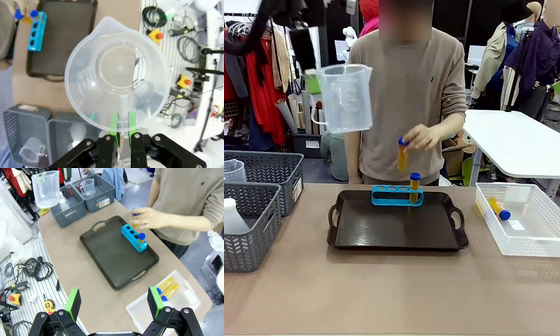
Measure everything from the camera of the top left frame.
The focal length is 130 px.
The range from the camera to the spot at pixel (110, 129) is 5 inches.
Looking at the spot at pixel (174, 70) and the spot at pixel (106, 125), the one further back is the spot at pixel (174, 70).
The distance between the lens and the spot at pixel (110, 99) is 7 inches.
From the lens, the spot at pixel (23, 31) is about 18 inches away.
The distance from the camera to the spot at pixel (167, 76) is 4 inches.
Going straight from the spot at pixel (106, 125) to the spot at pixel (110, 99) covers 2 inches.
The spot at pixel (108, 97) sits 7 inches from the camera.
